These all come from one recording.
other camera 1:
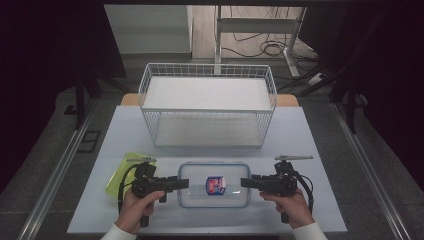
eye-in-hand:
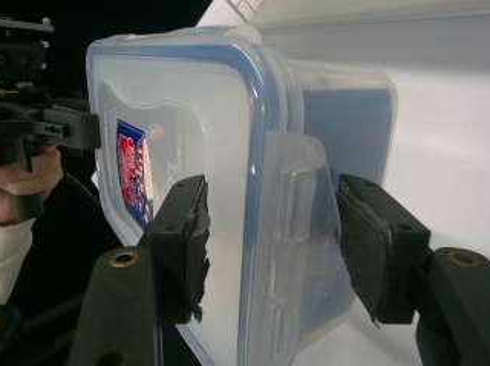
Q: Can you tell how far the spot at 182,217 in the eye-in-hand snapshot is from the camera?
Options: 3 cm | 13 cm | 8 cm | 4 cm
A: 8 cm
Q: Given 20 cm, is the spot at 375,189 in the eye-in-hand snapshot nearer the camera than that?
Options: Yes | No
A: Yes
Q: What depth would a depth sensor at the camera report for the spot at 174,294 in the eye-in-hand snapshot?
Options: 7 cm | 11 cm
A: 7 cm
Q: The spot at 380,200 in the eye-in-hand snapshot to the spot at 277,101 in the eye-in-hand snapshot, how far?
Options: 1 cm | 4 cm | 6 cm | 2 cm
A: 4 cm
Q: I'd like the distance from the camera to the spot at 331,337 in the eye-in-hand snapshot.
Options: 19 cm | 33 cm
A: 19 cm
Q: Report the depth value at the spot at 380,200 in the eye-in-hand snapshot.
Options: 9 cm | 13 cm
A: 9 cm
